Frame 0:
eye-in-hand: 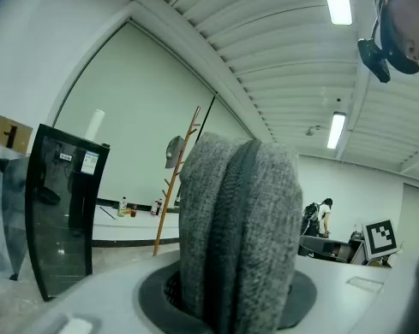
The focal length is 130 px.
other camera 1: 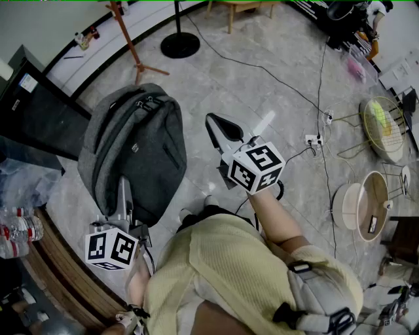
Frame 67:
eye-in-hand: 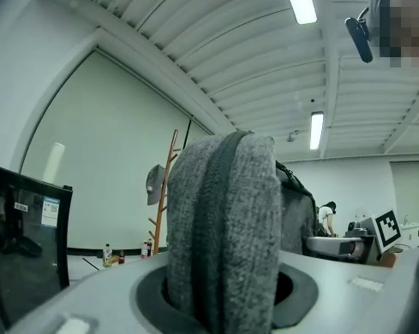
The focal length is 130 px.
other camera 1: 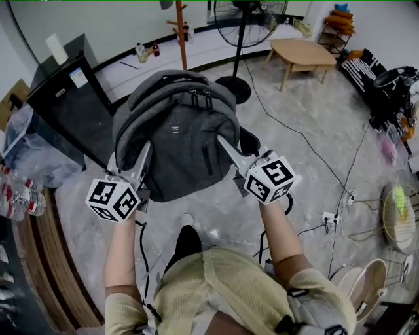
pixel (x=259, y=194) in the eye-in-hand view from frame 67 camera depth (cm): 6
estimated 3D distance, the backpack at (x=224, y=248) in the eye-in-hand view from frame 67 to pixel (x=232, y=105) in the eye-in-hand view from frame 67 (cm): 255
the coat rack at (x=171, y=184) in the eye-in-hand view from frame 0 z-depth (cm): 111
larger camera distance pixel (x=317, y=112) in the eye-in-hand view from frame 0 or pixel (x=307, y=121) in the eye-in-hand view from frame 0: pixel (x=307, y=121) in the eye-in-hand view from frame 0
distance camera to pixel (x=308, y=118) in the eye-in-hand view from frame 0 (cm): 217
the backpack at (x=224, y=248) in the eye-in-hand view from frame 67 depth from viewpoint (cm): 5
